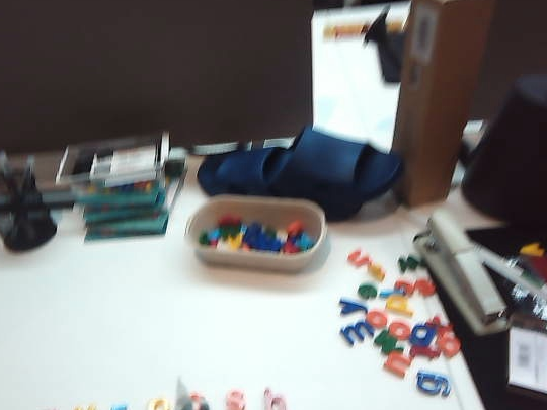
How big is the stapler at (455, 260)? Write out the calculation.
Physical size: about 15.0 cm
Edge pixels: (428, 221), (504, 330)
Size in pixels = sqrt((504 - 428)^2 + (330 - 221)^2) = 133 px
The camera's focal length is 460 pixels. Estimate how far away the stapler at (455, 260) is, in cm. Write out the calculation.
Depth = focal length * physical size / size in pixels = 460 * 15.0 / 133 = 51.9 cm
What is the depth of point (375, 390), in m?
0.482
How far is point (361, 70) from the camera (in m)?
1.058
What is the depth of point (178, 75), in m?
0.742
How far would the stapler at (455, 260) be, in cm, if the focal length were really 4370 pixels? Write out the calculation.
Depth = focal length * physical size / size in pixels = 4370 * 15.0 / 133 = 492.9 cm
